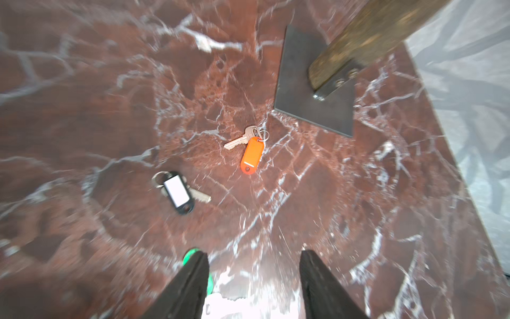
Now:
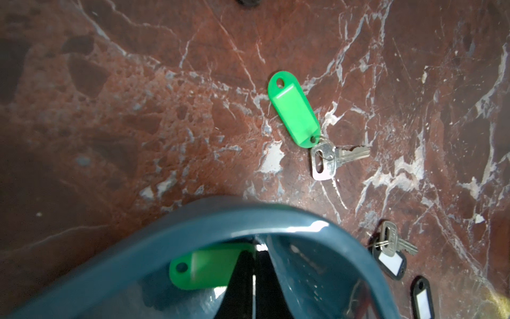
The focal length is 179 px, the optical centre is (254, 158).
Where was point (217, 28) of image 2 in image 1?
[163, 225]
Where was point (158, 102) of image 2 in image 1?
[118, 264]
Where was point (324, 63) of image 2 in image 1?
[225, 242]
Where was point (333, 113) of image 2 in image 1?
[226, 274]
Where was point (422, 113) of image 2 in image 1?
[298, 276]
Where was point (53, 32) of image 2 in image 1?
[80, 229]
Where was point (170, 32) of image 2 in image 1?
[136, 228]
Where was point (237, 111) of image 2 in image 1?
[161, 271]
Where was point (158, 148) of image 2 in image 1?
[109, 290]
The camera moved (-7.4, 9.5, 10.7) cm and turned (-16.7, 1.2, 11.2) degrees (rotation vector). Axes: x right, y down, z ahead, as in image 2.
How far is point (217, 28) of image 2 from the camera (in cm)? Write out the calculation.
In image 1: (163, 225)
Lens distortion: small, but non-square pixels can throw off triangulation
Depth ≈ 9.9 cm
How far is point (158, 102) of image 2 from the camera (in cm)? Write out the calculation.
In image 1: (118, 264)
Lens distortion: small, but non-square pixels can throw off triangulation
Depth ≈ 9.1 cm
